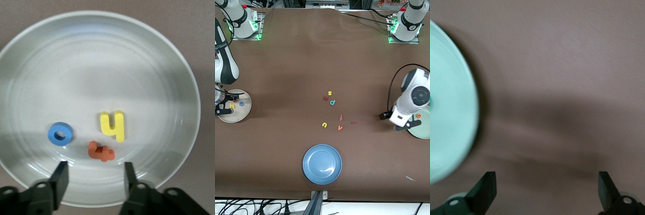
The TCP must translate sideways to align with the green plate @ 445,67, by 11.5cm to the left.
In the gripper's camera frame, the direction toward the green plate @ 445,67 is up.
